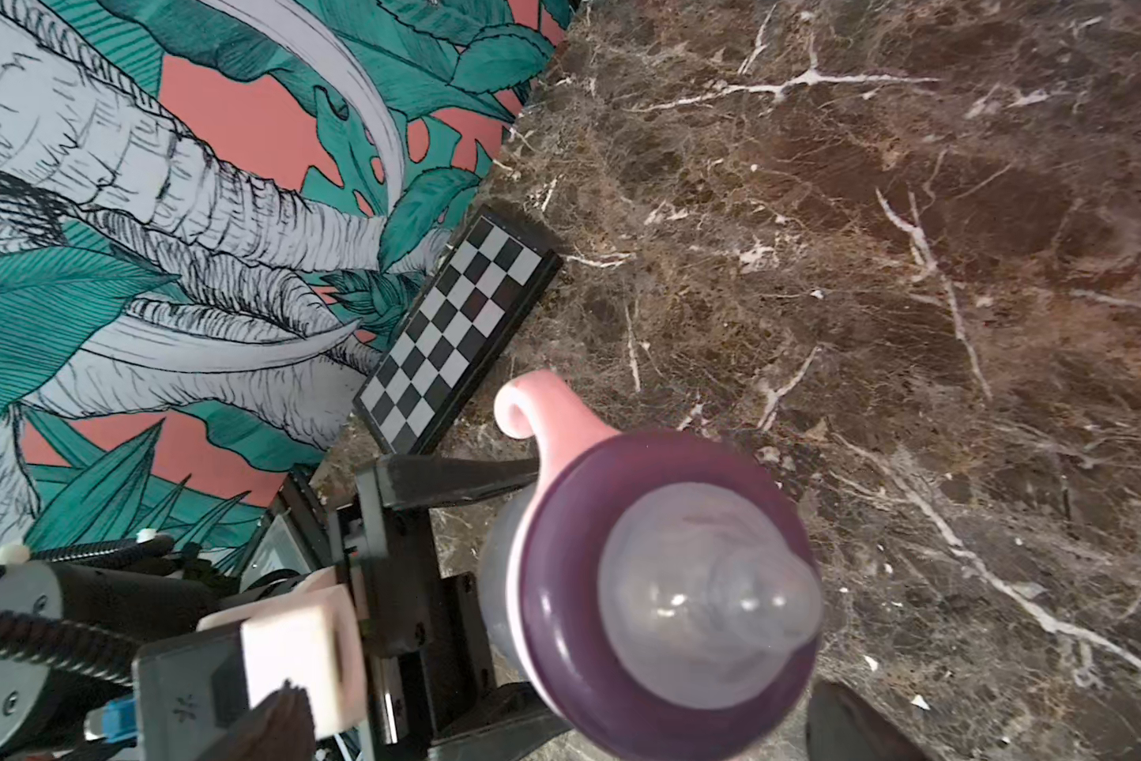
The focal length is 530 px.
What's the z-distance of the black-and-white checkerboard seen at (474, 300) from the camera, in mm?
Roughly 586mm from the viewpoint.

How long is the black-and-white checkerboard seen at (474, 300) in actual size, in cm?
Roughly 28.0cm at its longest.

